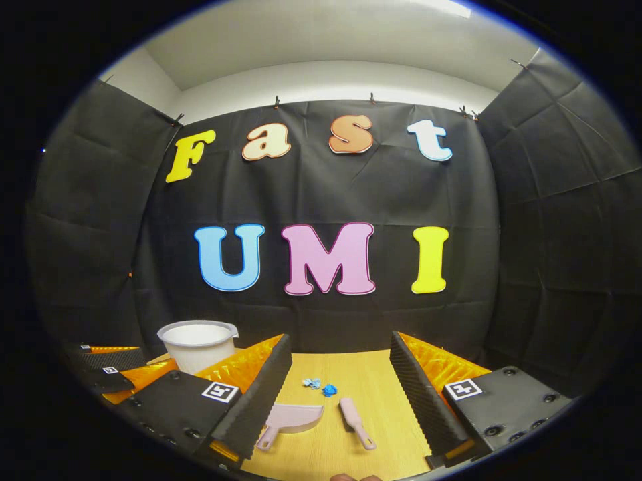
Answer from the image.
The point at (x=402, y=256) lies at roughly 777mm from the camera.
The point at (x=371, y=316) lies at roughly 775mm from the camera.
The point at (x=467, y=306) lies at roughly 744mm from the camera.
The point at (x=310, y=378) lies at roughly 568mm from the camera.
